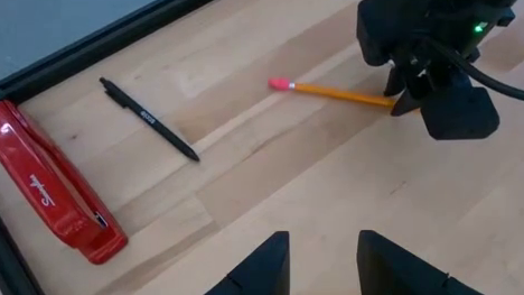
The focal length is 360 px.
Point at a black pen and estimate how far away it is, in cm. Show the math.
Location: (148, 118)
Edge pixels: (100, 80), (198, 161)
Size in the image = √((198 - 100)² + (161 - 80)²) = 127 px
Actual size ≈ 14.4 cm
Depth = focal length · actual size / size in the image = 360 · 14.4 / 127 = 40.8 cm
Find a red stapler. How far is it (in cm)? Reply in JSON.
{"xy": [44, 185], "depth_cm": 30.7}
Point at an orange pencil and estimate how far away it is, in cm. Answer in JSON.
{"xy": [342, 93], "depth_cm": 41.7}
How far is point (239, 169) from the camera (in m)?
0.39
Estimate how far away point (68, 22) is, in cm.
40.5
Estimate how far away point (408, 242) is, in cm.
37.8
